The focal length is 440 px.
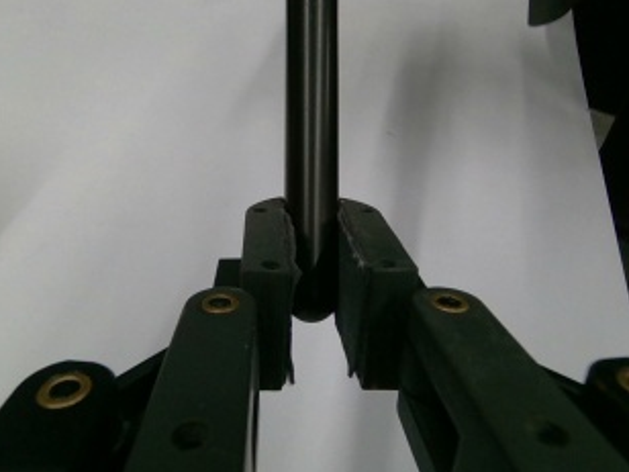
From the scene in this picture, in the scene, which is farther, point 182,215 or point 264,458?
point 182,215

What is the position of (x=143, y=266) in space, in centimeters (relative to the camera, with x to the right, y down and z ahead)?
(-7.0, 1.3, 17.7)

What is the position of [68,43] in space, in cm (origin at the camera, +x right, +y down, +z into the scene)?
(-15.2, -11.9, 26.0)

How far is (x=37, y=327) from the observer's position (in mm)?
153

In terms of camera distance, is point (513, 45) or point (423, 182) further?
point (513, 45)

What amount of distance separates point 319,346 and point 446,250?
79 mm

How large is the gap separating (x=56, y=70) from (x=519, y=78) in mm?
298

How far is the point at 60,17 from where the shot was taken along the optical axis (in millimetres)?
275

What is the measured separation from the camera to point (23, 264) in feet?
0.55

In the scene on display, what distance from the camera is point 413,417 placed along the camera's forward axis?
0.08 meters

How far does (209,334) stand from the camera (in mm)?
65

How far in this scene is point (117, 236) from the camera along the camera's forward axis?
18.3 centimetres

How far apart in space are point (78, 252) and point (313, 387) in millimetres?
109

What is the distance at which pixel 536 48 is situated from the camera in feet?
1.13

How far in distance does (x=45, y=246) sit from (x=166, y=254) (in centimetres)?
5.0

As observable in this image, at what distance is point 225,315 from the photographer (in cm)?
7.0

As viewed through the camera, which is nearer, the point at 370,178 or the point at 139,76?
the point at 370,178

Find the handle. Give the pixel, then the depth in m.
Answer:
(311,146), 0.103 m
